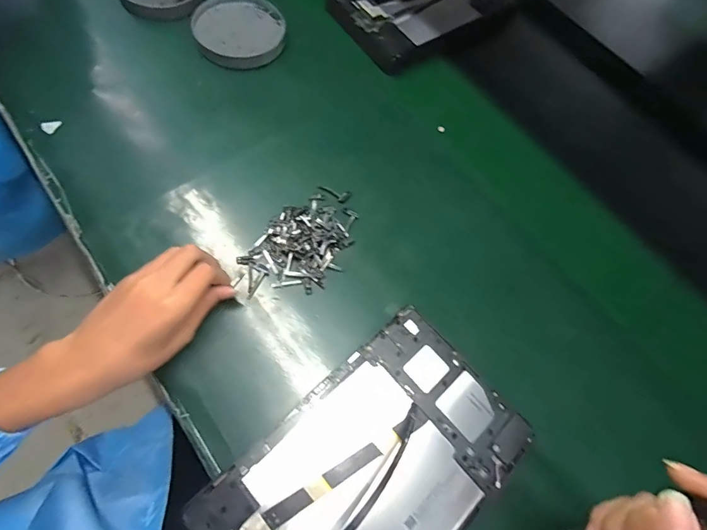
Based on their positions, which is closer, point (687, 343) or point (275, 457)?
point (275, 457)

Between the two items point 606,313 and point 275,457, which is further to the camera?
point 606,313

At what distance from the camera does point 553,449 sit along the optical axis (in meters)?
0.403

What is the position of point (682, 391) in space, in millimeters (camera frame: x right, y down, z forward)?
(320, 123, 410)

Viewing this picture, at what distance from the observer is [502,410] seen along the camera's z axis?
1.148ft

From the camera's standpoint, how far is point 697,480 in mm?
223

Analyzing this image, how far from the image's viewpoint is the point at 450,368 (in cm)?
35.9

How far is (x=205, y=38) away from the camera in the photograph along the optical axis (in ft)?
1.595

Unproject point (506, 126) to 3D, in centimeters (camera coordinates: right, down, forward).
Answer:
(19.2, -17.5, 51.0)

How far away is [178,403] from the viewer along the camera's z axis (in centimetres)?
34.1

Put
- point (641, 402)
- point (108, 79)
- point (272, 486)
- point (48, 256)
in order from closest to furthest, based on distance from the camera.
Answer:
1. point (272, 486)
2. point (641, 402)
3. point (108, 79)
4. point (48, 256)

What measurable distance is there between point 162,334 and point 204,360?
0.060 meters

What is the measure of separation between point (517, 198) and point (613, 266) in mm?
131

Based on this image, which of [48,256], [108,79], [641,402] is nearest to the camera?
[641,402]

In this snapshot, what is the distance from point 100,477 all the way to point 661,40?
61.25 inches

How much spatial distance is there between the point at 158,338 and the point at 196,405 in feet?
0.237

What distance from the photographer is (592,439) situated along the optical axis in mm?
405

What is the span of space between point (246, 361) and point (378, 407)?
124 millimetres

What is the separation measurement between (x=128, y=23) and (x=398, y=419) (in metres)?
0.555

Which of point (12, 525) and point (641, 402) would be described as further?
point (641, 402)

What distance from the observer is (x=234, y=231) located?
414mm

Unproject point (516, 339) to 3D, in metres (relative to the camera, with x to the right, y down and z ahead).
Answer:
(0.175, 0.079, 0.445)

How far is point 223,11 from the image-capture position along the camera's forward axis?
20.03 inches
